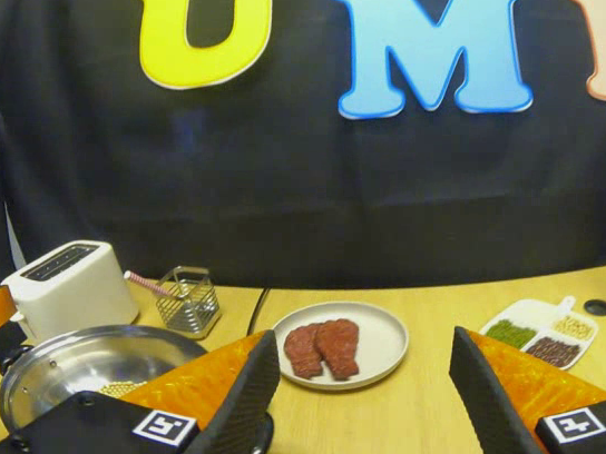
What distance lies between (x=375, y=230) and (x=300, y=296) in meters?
0.20

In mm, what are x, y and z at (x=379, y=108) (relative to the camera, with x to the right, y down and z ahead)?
(132, -238, 590)

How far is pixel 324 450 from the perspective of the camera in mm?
335

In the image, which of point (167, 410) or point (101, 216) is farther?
point (101, 216)

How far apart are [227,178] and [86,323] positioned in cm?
41.2

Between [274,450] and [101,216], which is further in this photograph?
[101,216]

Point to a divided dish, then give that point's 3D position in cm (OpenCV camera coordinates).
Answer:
(546, 332), at (35.5, 19.6, 42.9)

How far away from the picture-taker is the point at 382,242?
68.1 cm

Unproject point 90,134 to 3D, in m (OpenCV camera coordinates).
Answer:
(-0.497, -0.218, 0.692)

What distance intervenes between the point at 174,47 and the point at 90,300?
55.7 cm

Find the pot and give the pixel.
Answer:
(89, 363)

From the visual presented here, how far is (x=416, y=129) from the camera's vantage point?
1.933ft

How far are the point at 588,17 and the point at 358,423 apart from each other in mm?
889

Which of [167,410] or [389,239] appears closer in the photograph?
[167,410]

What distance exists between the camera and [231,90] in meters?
0.63

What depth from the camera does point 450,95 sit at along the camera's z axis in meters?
0.55

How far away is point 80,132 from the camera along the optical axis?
2.264ft

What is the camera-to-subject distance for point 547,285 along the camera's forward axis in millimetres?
569

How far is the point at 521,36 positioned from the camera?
1.562 ft
